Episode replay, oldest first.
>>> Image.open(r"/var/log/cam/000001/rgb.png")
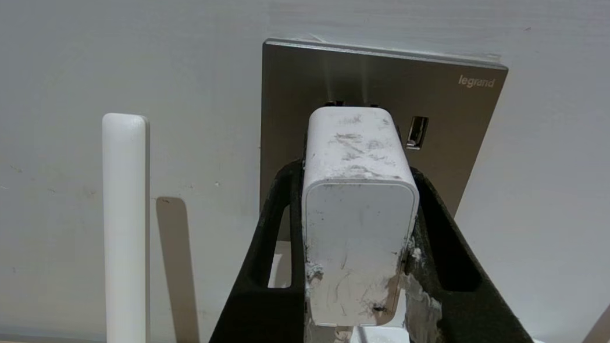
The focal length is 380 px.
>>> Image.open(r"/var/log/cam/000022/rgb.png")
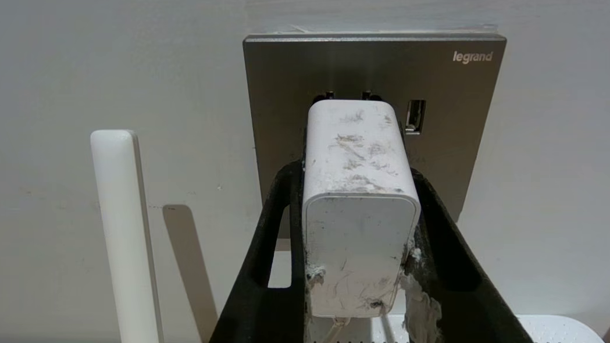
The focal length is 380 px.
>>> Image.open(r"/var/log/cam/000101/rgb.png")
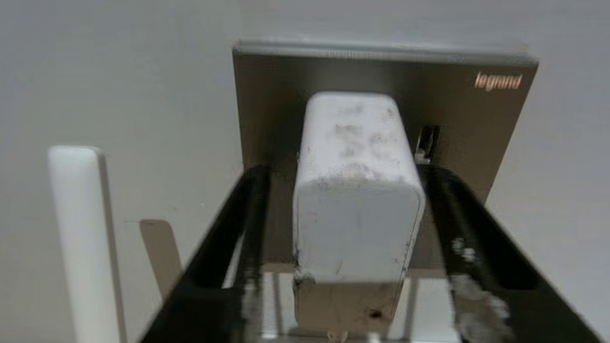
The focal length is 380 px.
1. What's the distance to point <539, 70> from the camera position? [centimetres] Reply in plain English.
The z-distance from the camera to point <539, 70> is 11.7 centimetres.
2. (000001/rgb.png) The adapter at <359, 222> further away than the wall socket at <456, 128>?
nope
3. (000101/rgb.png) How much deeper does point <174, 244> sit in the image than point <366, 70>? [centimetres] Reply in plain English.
The offset in depth of point <174, 244> relative to point <366, 70> is 5.7 centimetres.
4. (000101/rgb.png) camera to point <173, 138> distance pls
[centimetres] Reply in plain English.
Seen from the camera, point <173, 138> lies at a depth of 13.9 centimetres.
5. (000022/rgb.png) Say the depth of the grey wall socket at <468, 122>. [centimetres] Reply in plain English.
The distance from the camera to the grey wall socket at <468, 122> is 14.2 centimetres.
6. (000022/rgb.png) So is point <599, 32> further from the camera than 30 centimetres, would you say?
nope
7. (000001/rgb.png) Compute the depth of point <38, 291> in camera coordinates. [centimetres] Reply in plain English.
The camera sees point <38, 291> at a depth of 21.2 centimetres.
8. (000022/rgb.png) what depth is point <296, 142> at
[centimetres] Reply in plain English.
As far as I can tell, point <296, 142> is 14.7 centimetres from the camera.
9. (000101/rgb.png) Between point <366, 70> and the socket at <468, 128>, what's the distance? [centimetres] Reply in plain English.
Straight-line distance, point <366, 70> to the socket at <468, 128>: 3.9 centimetres.
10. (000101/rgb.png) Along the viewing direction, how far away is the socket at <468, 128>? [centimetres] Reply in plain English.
The picture puts the socket at <468, 128> at a depth of 12.0 centimetres.
